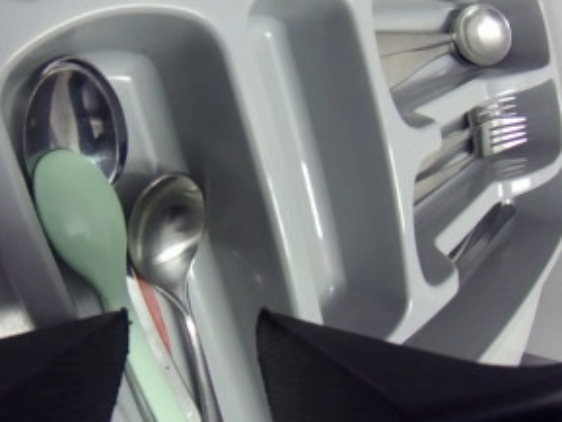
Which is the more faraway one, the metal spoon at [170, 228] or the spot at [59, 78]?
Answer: the metal spoon at [170, 228]
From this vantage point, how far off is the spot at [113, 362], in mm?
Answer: 113 mm
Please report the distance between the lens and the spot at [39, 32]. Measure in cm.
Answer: 8.1 cm
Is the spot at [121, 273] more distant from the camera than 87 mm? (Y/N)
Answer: Y
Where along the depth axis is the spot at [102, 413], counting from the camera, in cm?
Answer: 10.4 cm
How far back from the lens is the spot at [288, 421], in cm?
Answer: 10.5 cm
